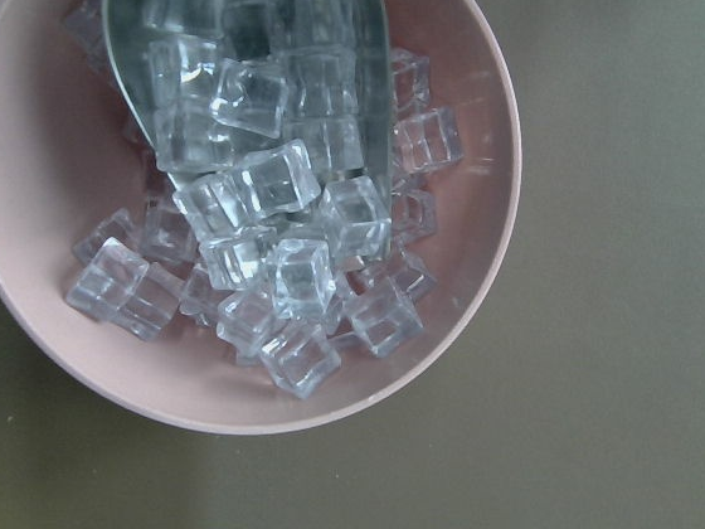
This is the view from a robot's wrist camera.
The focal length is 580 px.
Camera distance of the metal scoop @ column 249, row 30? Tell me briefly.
214 millimeters or so.
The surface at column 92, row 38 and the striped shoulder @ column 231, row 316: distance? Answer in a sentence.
I can't see the striped shoulder here.
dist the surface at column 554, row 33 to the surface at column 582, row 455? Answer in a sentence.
That's roughly 234 millimeters.
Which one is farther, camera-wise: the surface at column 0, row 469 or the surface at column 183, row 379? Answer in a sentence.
That would be the surface at column 0, row 469.
